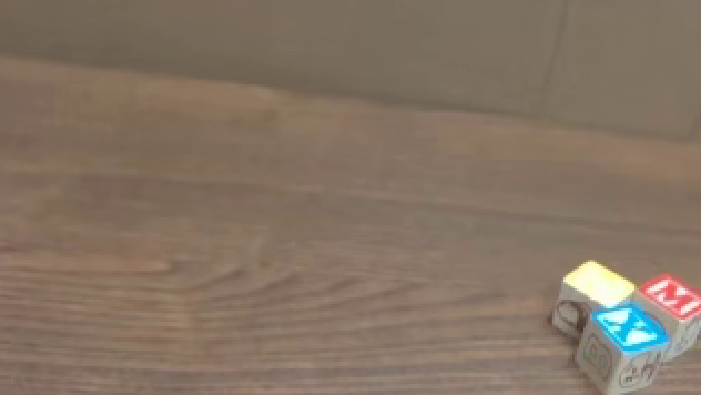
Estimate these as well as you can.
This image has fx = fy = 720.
Operator: How far into the scene is the spot at (340, 171), counting from the camera in inches? Return JSON.
Robot: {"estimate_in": 20.0}
Operator: Need depth of the spot at (613, 378) from the camera. (Unit: inches) Return JSON.
Robot: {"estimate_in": 13.1}
Operator: I want to know how far the spot at (21, 220) is from the camera. (Unit: inches) Return JSON.
Robot: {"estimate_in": 16.7}
Operator: Would you say the spot at (256, 267) sits under 9 inches away from the camera? Return JSON.
Robot: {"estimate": false}
Operator: Need depth of the spot at (242, 58) from the camera. (Unit: inches) Return JSON.
Robot: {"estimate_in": 25.0}
